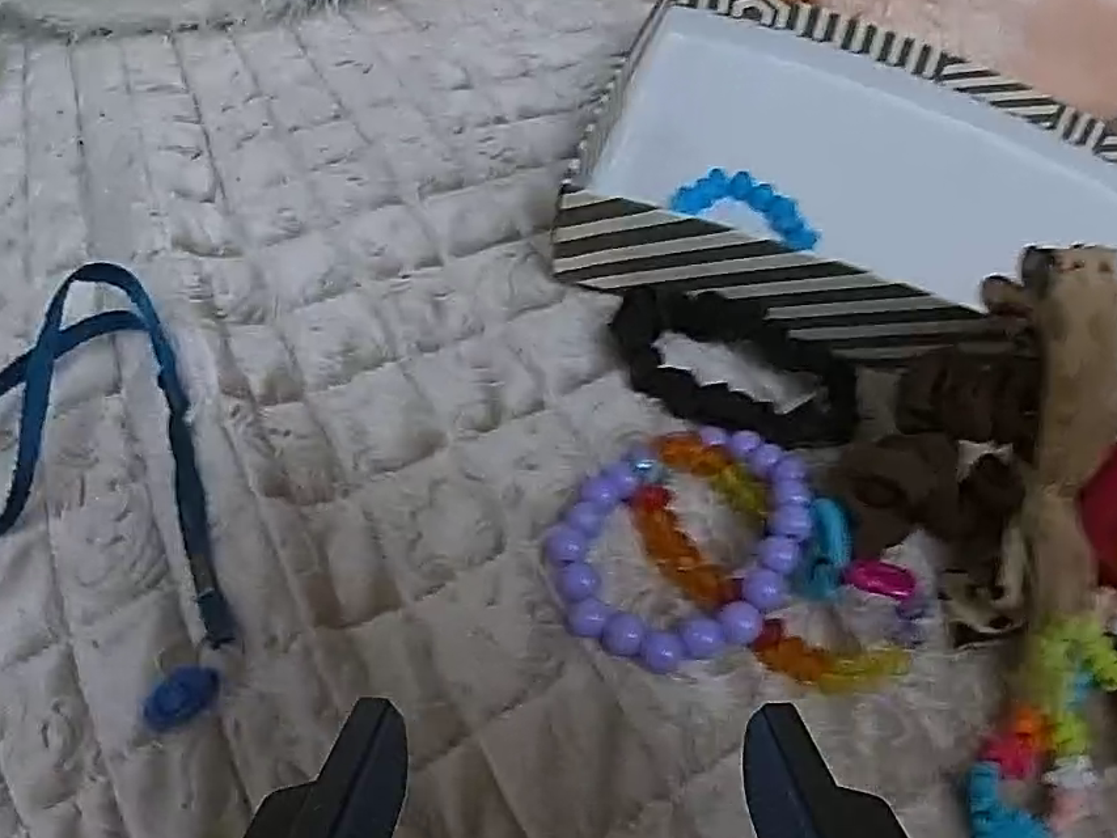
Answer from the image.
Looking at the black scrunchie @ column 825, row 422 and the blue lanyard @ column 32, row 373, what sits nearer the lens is the blue lanyard.
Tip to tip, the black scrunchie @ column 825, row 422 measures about 3 inches.
